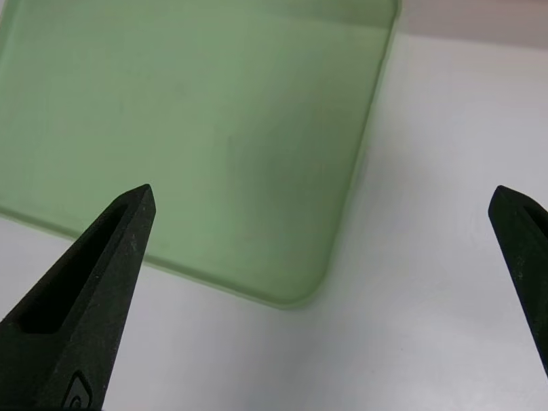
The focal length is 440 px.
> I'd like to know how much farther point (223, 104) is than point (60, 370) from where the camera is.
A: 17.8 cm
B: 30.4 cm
B: 30.4 cm
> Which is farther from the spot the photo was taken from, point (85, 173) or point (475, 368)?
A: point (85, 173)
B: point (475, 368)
A: point (85, 173)
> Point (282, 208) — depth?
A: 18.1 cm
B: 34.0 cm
B: 34.0 cm
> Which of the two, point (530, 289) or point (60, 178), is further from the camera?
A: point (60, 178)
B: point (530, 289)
A: point (60, 178)
